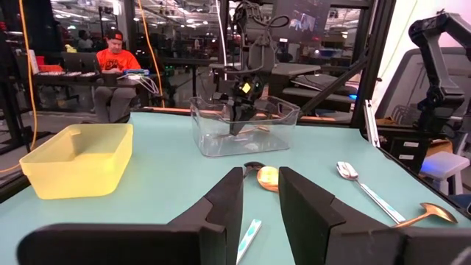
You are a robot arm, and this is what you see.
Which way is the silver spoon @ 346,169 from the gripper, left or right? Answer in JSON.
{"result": "right"}

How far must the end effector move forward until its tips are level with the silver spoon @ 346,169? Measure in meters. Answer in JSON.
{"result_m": 0.338}

